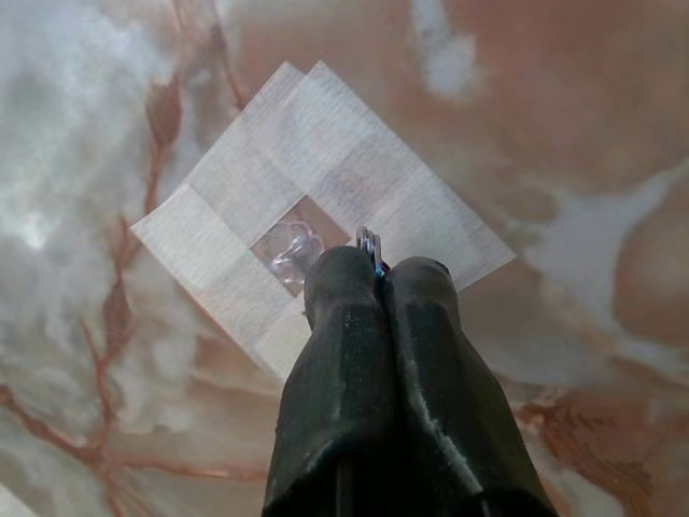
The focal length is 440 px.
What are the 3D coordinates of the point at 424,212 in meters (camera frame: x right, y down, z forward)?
(0.024, -0.015, 0.140)

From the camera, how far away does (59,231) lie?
0.181 m

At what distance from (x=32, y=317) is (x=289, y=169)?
153 mm

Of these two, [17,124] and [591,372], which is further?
[17,124]

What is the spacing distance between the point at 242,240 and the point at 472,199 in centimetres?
8.3

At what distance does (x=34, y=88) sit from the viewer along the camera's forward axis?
161 mm

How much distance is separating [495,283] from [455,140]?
0.158ft

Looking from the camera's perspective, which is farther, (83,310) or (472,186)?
(83,310)

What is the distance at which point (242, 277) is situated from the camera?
166 mm

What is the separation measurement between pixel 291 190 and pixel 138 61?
0.069 m

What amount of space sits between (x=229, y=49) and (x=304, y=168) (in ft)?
0.146

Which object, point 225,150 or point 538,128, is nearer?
point 538,128

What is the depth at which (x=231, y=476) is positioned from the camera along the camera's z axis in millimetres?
206

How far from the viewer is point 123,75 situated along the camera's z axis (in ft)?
0.494

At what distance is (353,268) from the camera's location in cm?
9.7

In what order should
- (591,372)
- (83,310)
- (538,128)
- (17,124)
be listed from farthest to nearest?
(83,310), (17,124), (591,372), (538,128)

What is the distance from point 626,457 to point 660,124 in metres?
0.114

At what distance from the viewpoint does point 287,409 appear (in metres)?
0.064

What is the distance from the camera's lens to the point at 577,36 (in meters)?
0.115

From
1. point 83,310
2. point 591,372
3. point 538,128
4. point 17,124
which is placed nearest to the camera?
point 538,128

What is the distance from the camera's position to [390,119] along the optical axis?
0.133m

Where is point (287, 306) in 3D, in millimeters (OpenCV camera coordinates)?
(-24, 18, 165)

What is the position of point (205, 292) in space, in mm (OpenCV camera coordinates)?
(-58, 13, 173)
